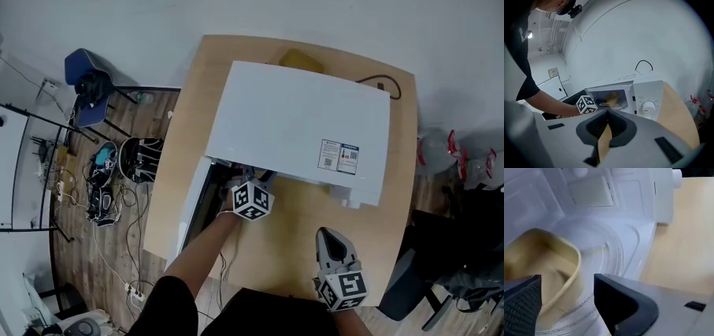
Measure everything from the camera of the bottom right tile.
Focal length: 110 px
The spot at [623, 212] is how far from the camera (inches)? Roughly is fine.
8 inches
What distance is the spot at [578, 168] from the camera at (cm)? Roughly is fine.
17 centimetres
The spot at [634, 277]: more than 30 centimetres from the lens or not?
No
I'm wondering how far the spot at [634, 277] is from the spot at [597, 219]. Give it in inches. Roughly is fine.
6 inches
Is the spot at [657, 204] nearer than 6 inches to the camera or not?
No
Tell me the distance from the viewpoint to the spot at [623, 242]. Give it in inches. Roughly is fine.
7 inches
